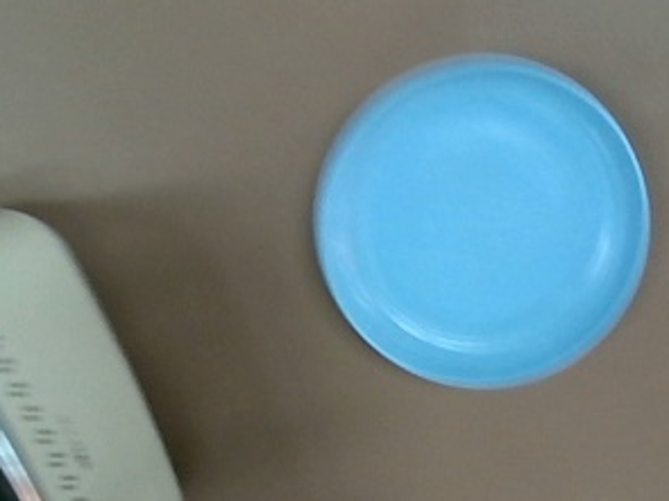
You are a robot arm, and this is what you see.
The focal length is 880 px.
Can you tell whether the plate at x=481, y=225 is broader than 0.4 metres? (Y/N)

N

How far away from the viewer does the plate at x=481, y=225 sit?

0.543 metres

